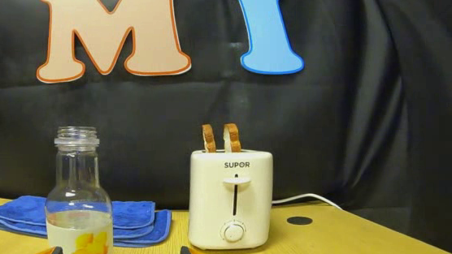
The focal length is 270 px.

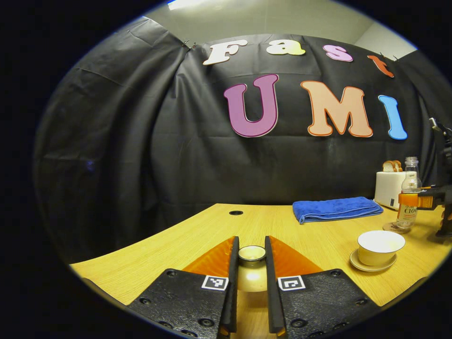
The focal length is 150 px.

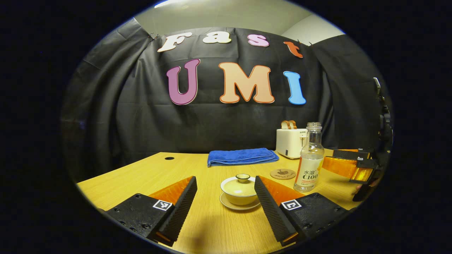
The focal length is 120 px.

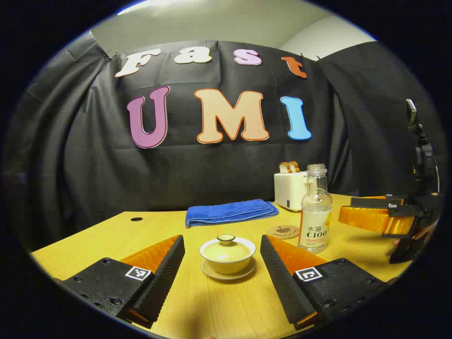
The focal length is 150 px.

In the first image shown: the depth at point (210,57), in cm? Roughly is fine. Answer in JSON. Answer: {"value_cm": 60}
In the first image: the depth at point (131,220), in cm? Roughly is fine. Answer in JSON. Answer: {"value_cm": 41}
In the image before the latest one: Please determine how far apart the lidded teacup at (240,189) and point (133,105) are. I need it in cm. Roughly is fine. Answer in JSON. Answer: {"value_cm": 79}
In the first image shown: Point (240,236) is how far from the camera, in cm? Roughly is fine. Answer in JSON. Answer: {"value_cm": 34}
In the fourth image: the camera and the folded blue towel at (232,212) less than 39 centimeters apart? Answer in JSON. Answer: {"value": false}
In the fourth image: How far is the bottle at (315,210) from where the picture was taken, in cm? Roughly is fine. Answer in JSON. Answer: {"value_cm": 20}
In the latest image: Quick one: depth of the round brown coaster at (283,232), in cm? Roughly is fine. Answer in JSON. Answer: {"value_cm": 33}
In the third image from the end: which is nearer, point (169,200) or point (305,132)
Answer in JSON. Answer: {"value": "point (305,132)"}
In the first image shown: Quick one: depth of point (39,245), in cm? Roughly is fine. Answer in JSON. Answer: {"value_cm": 28}
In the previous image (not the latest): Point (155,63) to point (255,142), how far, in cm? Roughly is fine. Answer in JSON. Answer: {"value_cm": 99}
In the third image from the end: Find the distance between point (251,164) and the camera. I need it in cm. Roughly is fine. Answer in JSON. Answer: {"value_cm": 67}
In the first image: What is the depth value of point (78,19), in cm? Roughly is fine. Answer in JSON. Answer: {"value_cm": 53}
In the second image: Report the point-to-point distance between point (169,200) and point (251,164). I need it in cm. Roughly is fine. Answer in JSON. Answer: {"value_cm": 42}
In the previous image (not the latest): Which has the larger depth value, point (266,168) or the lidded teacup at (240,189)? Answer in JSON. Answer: {"value": "point (266,168)"}
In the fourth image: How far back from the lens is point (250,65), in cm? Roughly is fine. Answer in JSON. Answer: {"value_cm": 69}
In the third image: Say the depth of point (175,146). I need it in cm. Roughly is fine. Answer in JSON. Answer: {"value_cm": 69}
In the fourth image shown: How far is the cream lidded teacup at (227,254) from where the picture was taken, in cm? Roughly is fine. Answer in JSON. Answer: {"value_cm": 17}
